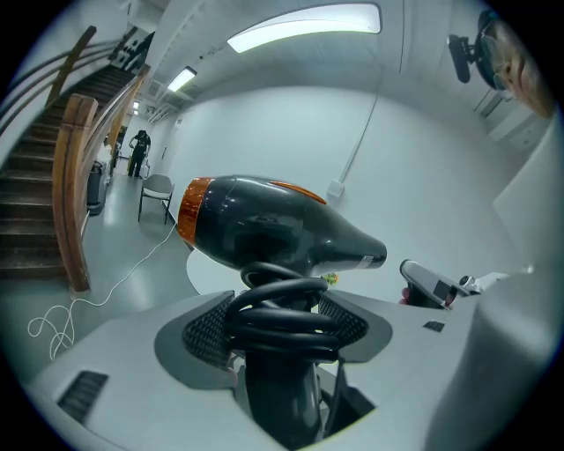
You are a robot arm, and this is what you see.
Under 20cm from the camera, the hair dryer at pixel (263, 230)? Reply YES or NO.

YES

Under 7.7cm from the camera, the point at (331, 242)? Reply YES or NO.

NO

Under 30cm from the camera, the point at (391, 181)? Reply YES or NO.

NO

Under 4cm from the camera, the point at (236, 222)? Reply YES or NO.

NO

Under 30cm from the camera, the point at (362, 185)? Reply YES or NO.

NO

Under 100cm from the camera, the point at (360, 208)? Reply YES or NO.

YES

